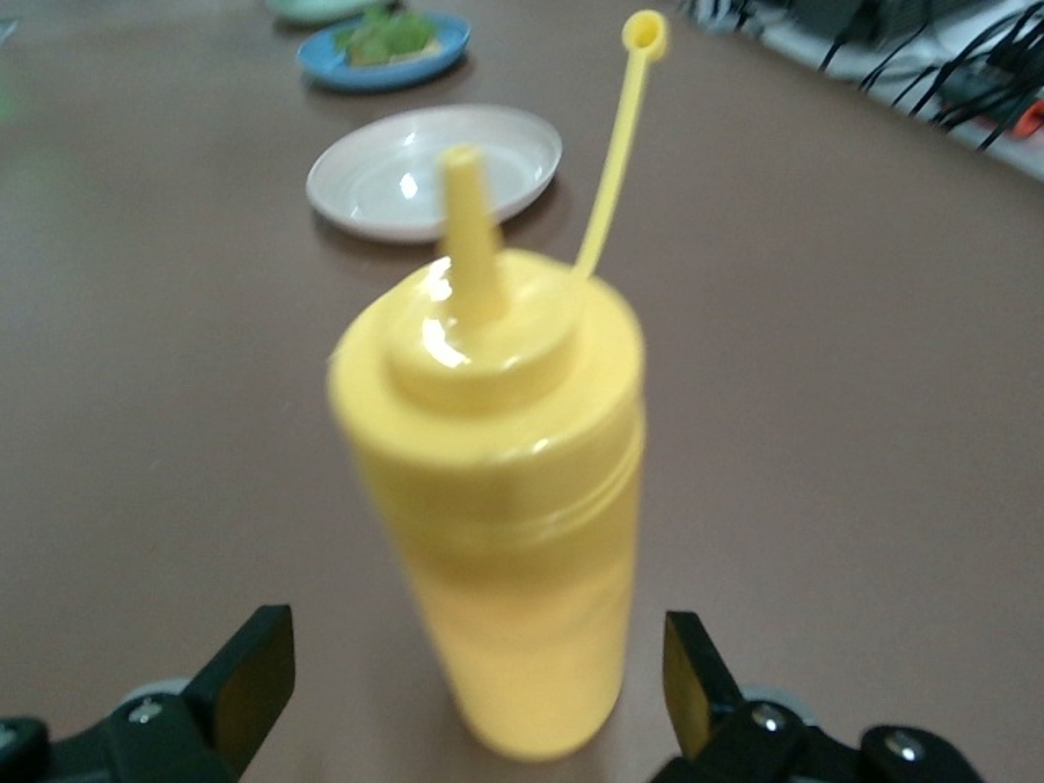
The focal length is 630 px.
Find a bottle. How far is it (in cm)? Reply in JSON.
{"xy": [508, 488], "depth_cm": 11.3}
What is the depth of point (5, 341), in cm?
41.6
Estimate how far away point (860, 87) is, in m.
0.587
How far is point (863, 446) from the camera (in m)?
0.300
